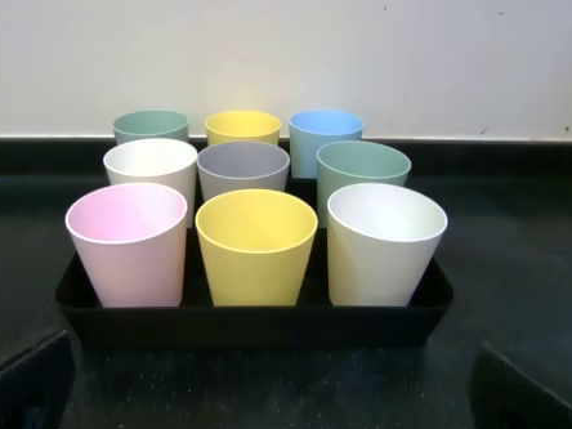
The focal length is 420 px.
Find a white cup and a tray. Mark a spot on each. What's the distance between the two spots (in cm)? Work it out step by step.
White cup: pixel (385, 242), depth: about 24.3 cm
Tray: pixel (247, 321), depth: about 26.7 cm
Gap in the image plane: about 9.5 cm
Depth gap = 26.7 - 24.3 = 2.4 cm
Total distance = sqrt(gap in the image plane^2 + depth gap^2) = sqrt(9.5^2 + 2.4^2) = 9.8 cm
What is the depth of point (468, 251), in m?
0.38
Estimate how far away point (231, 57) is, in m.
0.43
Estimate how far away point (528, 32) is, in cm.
42.7
